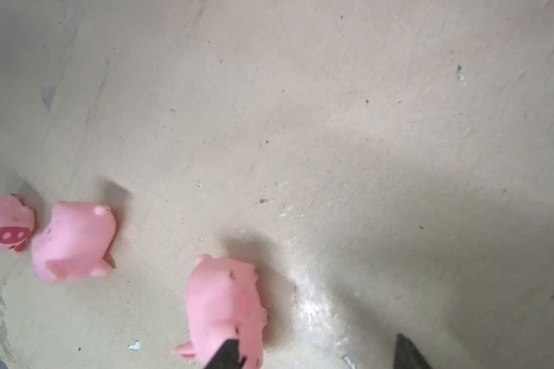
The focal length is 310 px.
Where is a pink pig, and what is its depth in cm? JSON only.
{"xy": [225, 312], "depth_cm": 12.0}
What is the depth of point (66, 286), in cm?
19.8
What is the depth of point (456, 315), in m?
0.114
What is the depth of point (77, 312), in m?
0.193
